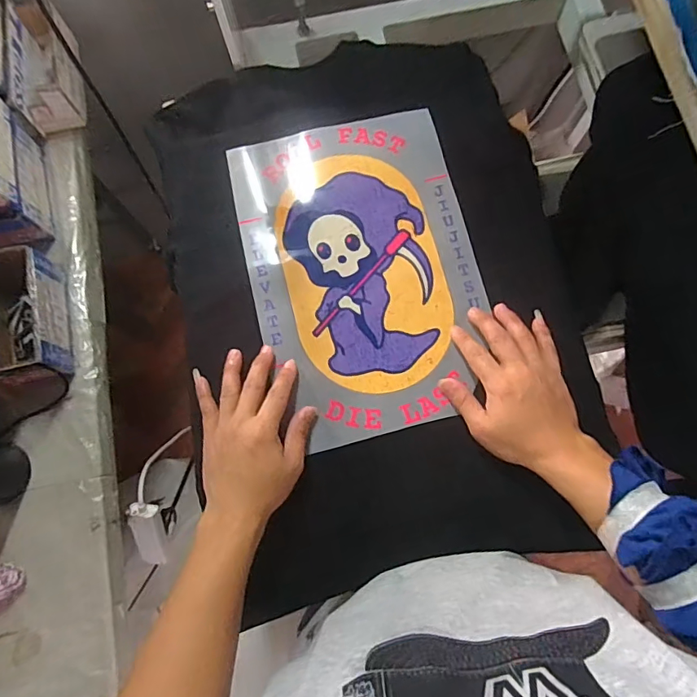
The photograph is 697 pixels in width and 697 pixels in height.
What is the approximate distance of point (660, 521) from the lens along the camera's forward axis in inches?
13.95

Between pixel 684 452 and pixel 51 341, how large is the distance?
31.02 inches

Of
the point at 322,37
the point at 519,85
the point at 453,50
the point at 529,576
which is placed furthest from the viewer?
the point at 519,85

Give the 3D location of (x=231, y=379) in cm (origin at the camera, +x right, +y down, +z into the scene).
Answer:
(-12.0, 3.1, 49.0)

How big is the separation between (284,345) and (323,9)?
0.559 metres

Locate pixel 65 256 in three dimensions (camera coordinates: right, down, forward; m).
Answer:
(-0.412, -0.133, 0.694)

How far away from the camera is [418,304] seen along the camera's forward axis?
1.687ft

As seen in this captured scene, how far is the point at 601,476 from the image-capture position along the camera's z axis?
15.64 inches

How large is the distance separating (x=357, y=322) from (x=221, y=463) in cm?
19.8

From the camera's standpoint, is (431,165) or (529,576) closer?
(529,576)

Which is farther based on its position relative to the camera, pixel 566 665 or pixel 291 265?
pixel 291 265

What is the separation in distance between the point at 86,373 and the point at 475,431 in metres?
0.514

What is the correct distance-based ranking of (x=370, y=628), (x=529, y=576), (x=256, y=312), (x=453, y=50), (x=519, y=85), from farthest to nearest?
(x=519, y=85) → (x=453, y=50) → (x=256, y=312) → (x=529, y=576) → (x=370, y=628)

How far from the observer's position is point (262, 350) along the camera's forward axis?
1.646 ft

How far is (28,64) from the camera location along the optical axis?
2.297 feet

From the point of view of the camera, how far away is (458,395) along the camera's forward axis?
473 millimetres

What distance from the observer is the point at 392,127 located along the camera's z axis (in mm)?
566

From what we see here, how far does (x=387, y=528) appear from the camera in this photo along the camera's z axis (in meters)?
0.468

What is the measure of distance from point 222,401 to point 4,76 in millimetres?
568

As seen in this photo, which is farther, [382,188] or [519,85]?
[519,85]

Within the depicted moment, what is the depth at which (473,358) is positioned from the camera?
47.5cm

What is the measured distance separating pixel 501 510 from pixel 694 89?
1.459 feet

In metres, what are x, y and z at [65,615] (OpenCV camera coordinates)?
(-0.345, 0.325, 0.581)
